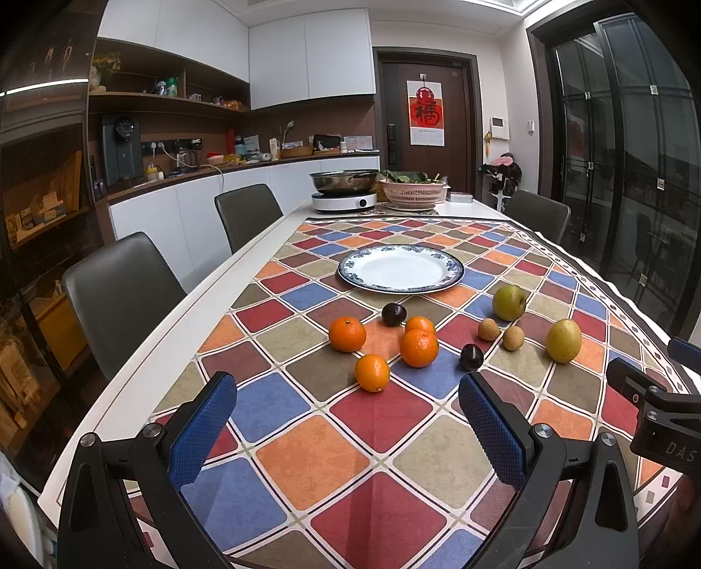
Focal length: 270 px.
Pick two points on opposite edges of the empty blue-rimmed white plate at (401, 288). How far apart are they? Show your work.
Physical size ≈ 21.8 cm
Opposite edges: (337, 269), (464, 269)
Apparent size = 464 - 337 = 127 px
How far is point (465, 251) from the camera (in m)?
0.548
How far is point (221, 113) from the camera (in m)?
1.564
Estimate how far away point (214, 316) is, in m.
0.369
